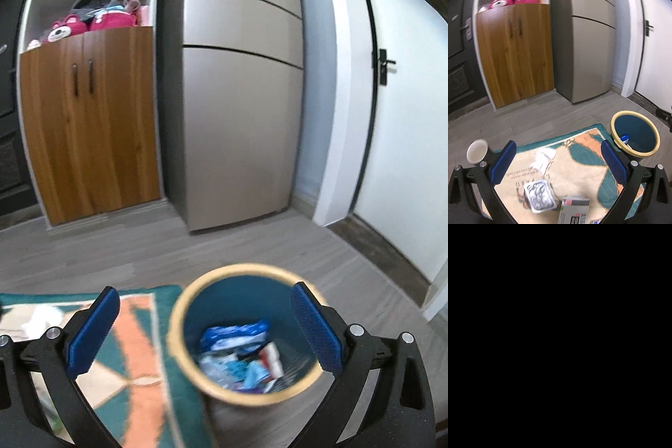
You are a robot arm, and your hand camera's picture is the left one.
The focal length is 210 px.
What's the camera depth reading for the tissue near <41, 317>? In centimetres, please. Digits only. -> 25.5
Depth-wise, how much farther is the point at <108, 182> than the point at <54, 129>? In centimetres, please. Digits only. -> 24.0
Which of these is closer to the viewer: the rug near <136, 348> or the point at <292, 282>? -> rug near <136, 348>
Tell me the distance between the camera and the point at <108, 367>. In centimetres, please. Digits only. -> 23.0
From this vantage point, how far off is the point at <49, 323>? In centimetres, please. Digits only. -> 25.7
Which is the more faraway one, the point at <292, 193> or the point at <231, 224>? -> point at <292, 193>
